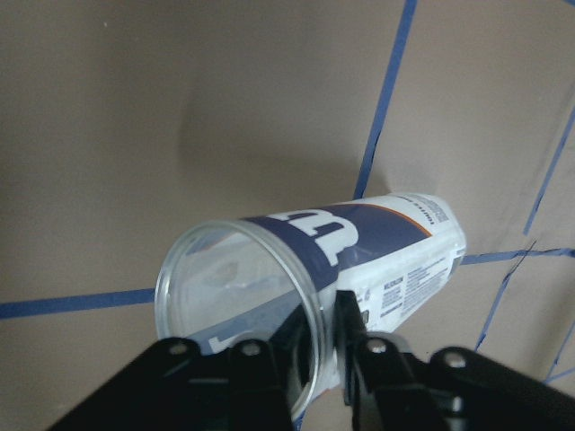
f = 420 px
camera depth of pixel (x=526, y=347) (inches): 22
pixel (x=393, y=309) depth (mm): 190
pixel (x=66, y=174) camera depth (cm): 21
